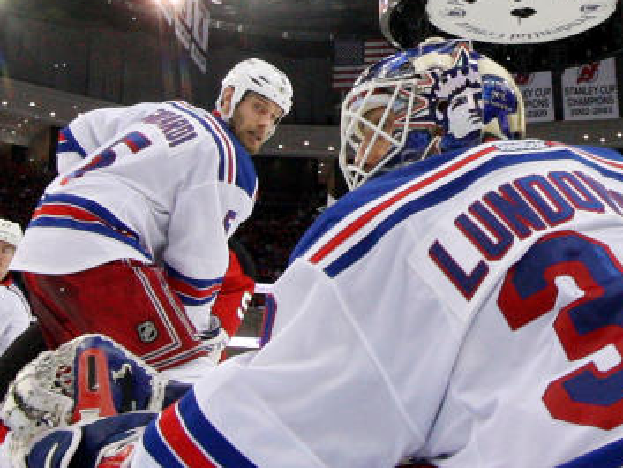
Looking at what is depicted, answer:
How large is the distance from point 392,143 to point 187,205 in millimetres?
2175

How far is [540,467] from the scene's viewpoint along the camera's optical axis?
154 cm

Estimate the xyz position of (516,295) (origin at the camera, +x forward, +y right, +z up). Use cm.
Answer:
(160, 29, -9)

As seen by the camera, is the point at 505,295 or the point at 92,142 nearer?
the point at 505,295

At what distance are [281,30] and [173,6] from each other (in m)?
10.3

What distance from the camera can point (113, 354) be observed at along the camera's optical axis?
89.2 inches

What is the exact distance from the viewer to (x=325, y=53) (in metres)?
31.4

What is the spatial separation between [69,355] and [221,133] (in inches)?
79.5

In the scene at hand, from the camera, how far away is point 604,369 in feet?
5.04

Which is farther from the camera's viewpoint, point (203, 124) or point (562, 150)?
point (203, 124)

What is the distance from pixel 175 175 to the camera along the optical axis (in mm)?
4081

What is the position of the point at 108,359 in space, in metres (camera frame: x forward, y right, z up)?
(2.24, -0.37, -0.23)

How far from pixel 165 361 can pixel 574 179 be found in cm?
260

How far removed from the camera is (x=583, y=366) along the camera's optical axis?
1.55 meters

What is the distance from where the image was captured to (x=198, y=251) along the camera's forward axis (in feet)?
13.5

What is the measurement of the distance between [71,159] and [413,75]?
8.08ft

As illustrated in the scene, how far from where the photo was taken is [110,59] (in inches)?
1147

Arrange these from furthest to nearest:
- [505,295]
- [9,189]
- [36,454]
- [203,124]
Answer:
1. [9,189]
2. [203,124]
3. [36,454]
4. [505,295]

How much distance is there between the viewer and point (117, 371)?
2.24m

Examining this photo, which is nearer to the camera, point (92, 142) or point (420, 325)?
point (420, 325)

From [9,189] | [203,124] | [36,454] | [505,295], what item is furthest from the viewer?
[9,189]

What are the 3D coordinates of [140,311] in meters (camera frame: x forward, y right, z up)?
(4.03, -0.57, -0.26)

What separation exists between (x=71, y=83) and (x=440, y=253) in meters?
27.8
